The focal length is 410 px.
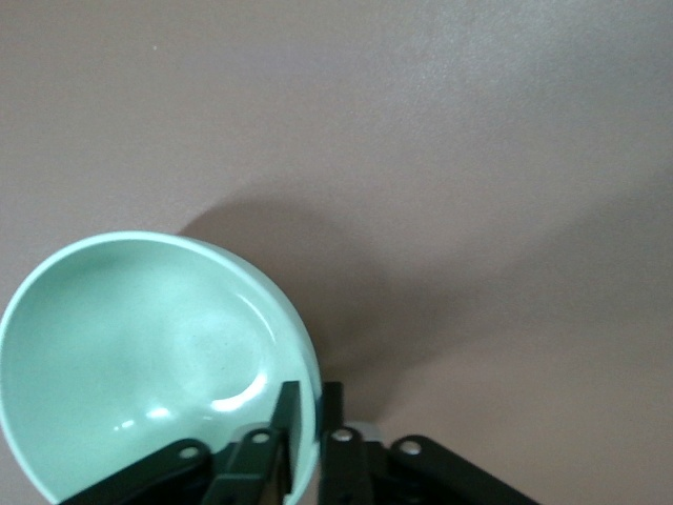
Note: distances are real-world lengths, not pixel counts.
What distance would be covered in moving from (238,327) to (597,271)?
16.2cm

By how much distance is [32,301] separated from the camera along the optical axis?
0.514 feet

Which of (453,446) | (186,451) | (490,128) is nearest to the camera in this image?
(186,451)

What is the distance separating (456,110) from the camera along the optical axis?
0.172 metres

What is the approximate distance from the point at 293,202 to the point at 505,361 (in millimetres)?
122

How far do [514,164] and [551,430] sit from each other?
12.5cm

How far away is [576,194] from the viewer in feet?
0.562

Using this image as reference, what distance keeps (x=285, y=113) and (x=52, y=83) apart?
0.374 ft

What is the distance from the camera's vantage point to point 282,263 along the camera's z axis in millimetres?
192

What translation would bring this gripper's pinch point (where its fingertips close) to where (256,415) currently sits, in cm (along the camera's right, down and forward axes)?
(-2.9, 1.7, 3.0)

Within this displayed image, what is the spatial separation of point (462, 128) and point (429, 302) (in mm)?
77

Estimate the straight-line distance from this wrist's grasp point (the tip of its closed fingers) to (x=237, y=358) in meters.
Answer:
0.049

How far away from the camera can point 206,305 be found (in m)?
0.188

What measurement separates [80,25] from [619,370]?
0.291m

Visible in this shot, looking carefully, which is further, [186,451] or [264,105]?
[264,105]

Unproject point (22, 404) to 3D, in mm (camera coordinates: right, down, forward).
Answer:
(-131, 62, 167)

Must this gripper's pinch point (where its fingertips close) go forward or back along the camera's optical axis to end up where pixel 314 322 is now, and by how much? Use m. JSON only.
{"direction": "forward", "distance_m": 0.030}

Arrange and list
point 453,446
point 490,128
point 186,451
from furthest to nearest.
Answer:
point 453,446, point 490,128, point 186,451

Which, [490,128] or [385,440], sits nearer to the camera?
[490,128]

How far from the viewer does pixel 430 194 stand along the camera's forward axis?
179mm

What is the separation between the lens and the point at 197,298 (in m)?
0.187

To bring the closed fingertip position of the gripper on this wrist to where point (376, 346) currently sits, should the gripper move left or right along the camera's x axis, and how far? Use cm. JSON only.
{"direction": "right", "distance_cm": 2.9}

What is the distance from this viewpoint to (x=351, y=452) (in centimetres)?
10.9

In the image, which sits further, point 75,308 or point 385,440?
point 385,440

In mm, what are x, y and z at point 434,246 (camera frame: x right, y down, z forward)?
(43, -3, 182)

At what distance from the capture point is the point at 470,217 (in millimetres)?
178

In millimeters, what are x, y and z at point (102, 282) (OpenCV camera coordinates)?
(-102, 12, 174)
